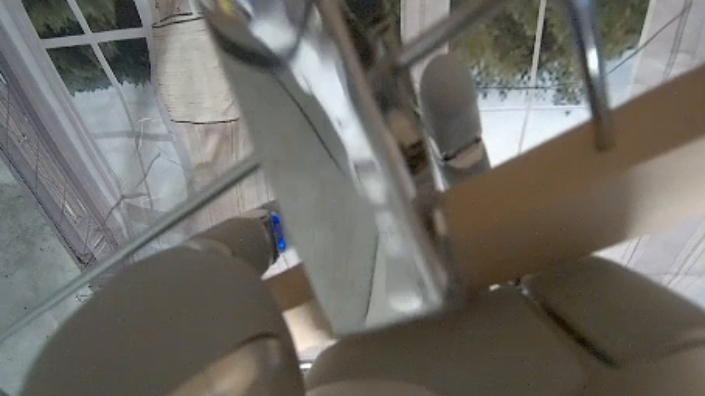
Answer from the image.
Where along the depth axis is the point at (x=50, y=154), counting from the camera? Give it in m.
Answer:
0.610 meters.
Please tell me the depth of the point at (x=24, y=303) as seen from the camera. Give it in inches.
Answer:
30.7 inches.
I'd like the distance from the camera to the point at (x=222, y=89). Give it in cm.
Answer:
43.5 centimeters.
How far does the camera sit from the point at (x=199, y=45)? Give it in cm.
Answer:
42.0 centimeters.
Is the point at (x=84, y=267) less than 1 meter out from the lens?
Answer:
Yep.
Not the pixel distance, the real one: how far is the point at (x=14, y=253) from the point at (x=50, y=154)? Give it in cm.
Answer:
31.2 centimeters.
